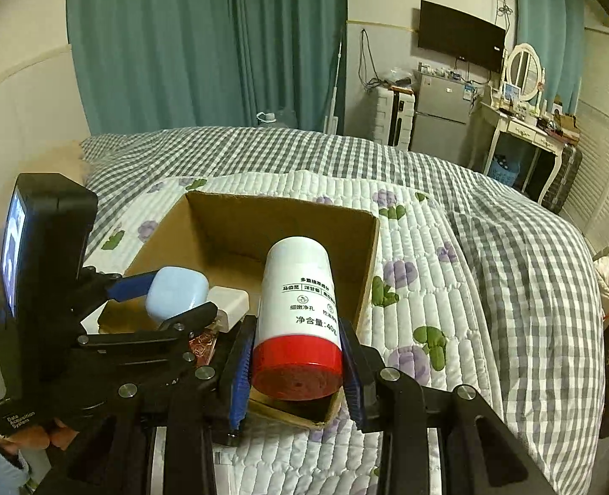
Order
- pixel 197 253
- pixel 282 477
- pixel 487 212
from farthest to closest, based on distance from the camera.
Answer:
pixel 487 212 → pixel 197 253 → pixel 282 477

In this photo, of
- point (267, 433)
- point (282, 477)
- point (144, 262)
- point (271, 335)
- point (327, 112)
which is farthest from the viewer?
point (327, 112)

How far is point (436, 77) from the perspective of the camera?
134.8cm

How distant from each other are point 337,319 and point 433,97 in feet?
6.333

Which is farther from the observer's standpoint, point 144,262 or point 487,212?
point 487,212

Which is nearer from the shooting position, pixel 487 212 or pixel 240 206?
pixel 240 206

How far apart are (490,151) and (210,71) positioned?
7.047 ft

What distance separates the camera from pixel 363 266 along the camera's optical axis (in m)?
0.289

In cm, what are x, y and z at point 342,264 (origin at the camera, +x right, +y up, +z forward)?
(4.5, -2.0, 30.5)

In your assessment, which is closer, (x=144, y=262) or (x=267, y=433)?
(x=267, y=433)

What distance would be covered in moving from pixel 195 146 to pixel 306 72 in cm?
183.8

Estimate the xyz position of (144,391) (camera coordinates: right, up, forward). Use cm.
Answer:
(-5.2, -4.7, 6.5)

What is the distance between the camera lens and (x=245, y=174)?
0.478 m

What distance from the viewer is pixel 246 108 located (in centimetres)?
215.6

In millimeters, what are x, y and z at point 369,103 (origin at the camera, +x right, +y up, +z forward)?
(546, 1207, 1914)

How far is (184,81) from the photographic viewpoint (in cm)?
128.2

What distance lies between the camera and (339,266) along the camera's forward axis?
309 millimetres

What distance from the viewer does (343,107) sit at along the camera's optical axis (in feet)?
6.592

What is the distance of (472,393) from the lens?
0.063m

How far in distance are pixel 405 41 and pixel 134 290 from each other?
230.2cm

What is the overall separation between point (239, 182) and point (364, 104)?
76.12 inches

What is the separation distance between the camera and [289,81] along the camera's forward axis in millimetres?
1977

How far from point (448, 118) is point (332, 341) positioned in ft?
6.617
